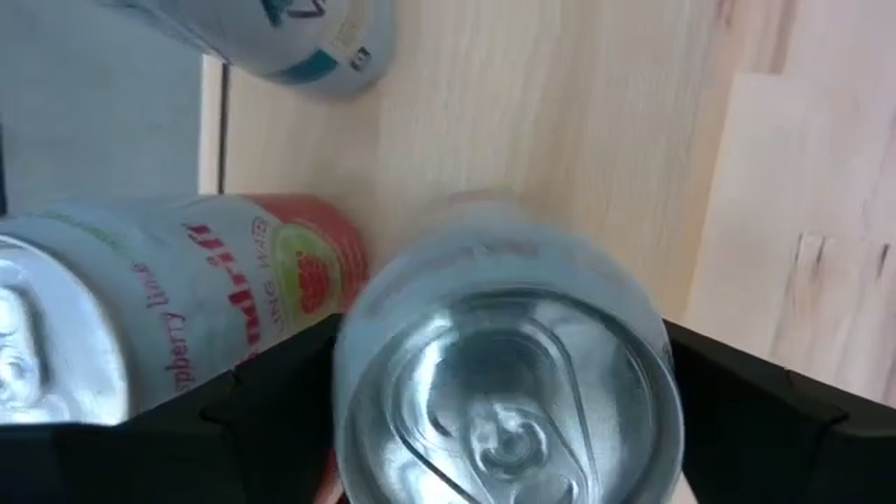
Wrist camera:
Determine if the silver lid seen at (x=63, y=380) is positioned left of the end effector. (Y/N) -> Y
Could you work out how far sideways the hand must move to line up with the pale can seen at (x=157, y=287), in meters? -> left 0.069
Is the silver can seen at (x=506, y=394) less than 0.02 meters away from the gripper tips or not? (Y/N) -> N
